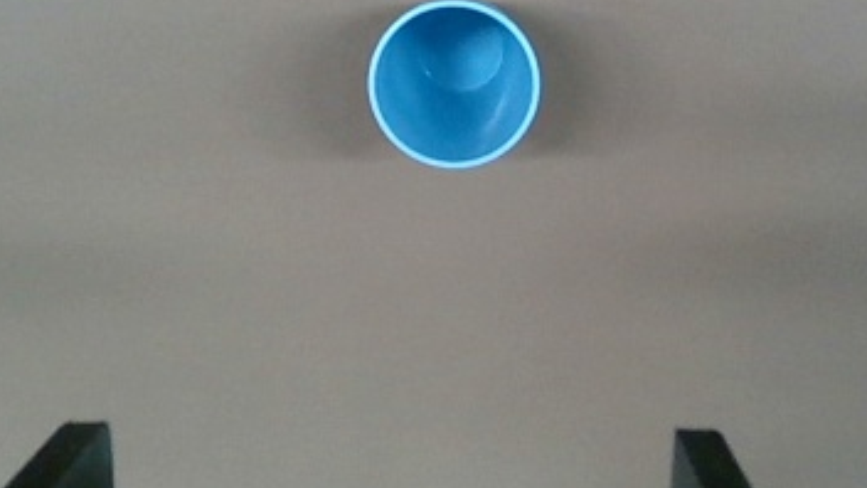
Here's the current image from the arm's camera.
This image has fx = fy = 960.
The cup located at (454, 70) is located 38.3 centimeters from the end effector's fingertips.
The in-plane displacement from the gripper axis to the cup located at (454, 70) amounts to 0.9 centimeters right and 3.5 centimeters up.
